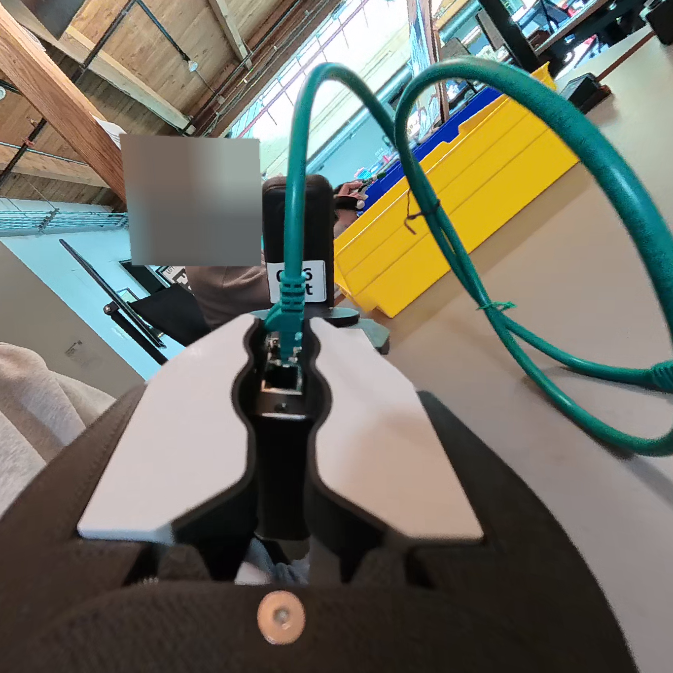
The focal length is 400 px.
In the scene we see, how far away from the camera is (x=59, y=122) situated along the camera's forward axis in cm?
168.1

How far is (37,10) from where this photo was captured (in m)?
1.743

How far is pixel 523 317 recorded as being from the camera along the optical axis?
11.65 inches

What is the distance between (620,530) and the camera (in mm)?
146

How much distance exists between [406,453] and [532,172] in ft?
1.531

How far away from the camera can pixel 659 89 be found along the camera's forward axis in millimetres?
476

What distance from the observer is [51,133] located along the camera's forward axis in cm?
376.6

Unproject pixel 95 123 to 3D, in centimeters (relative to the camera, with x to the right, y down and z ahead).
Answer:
(-110.3, -96.1, 168.2)

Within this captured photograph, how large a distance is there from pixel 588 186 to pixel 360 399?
0.403 m

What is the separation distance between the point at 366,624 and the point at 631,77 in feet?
2.527

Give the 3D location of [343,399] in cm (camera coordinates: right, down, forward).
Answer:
(0.1, 1.5, 9.3)

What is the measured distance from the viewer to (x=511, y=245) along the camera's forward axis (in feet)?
1.358

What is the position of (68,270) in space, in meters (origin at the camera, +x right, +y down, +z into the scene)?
(-2.957, -0.715, 3.984)

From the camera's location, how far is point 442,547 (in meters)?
0.066

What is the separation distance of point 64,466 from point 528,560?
0.265 ft

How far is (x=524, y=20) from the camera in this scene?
4.224m
